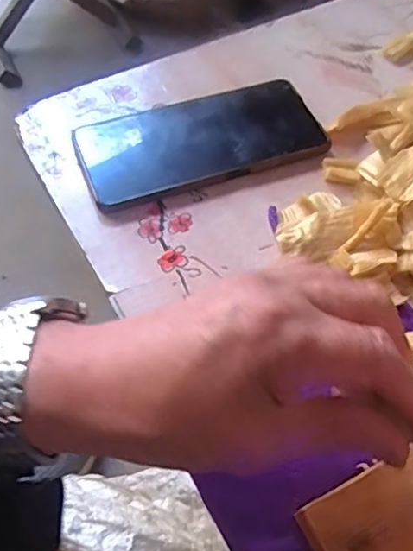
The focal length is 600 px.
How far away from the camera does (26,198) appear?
1117 mm

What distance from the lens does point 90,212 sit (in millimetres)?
380

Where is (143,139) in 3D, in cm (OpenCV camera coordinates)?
(-4.3, -9.3, 40.7)

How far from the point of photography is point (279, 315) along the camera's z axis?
0.684ft

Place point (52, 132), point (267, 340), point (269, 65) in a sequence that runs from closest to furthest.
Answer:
point (267, 340)
point (52, 132)
point (269, 65)

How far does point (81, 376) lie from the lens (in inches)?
8.43

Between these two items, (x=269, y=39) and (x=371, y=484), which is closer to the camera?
(x=371, y=484)

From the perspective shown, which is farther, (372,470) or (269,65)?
(269,65)

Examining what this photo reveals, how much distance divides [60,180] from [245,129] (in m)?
0.132

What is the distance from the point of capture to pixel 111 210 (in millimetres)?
382

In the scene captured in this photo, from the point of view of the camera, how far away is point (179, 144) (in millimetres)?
407

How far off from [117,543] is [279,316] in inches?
8.40

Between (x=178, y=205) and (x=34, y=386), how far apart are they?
0.196m

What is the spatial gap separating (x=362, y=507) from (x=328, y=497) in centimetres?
1.5

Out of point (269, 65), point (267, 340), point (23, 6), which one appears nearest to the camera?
point (267, 340)

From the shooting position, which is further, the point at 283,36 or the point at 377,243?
the point at 283,36

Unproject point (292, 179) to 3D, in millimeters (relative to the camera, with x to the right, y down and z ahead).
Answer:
(58, -65, 400)

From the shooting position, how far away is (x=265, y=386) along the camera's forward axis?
0.207 m

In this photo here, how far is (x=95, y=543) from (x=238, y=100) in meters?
0.306

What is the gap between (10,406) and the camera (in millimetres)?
214

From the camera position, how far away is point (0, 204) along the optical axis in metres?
1.108

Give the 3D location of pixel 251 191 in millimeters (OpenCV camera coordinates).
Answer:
(30, -56, 394)

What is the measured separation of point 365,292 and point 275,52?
308 millimetres
